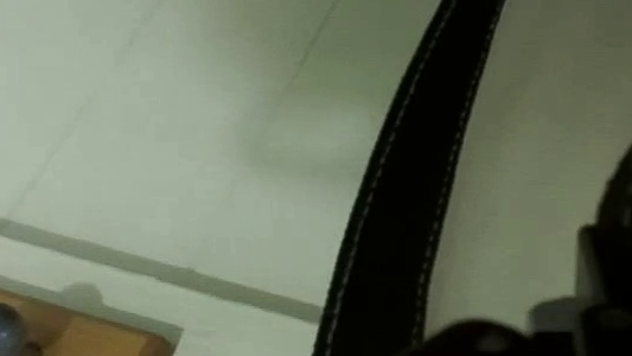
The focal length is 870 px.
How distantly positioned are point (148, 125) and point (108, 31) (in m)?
0.07

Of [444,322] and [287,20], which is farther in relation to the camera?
[287,20]

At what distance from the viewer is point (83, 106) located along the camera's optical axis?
420mm

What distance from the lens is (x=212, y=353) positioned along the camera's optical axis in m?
0.31

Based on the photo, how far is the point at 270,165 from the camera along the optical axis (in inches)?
15.06

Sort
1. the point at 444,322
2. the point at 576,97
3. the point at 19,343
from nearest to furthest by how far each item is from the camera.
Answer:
the point at 19,343
the point at 444,322
the point at 576,97

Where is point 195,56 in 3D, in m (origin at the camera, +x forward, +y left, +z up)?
(0.427, 0.055, 0.057)

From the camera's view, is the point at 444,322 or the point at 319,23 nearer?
the point at 444,322

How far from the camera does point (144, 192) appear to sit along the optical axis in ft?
1.27

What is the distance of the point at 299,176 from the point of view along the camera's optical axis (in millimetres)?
377

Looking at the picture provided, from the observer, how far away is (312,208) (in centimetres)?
36.6

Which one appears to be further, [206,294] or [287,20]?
[287,20]

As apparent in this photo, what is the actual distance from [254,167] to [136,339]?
103 millimetres

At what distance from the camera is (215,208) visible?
375mm

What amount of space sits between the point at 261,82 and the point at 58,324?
14.7 cm

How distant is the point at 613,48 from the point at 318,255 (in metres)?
0.17

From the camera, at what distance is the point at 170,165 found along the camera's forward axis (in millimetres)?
392

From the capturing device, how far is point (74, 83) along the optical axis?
42.9 centimetres

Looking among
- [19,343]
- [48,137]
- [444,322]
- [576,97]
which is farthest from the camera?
[48,137]

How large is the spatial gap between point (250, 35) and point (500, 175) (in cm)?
14.5

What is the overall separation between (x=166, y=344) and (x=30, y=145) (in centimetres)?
14.3

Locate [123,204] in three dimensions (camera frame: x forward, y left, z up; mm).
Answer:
(384, 78, -11)

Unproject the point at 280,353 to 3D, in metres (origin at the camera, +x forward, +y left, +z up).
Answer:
(0.310, 0.012, -0.061)
